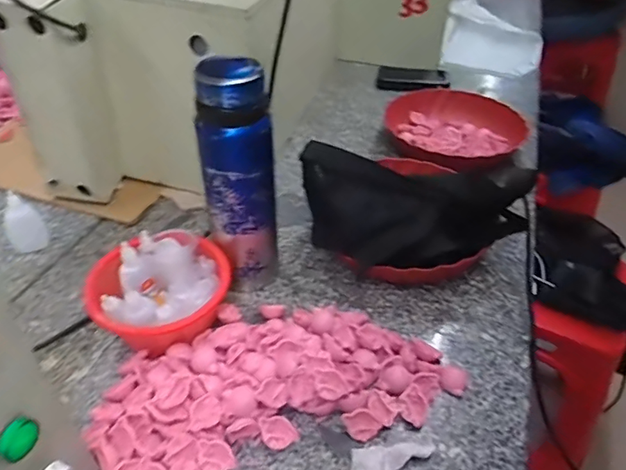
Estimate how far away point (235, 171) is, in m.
0.522
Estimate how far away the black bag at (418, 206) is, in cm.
60.3
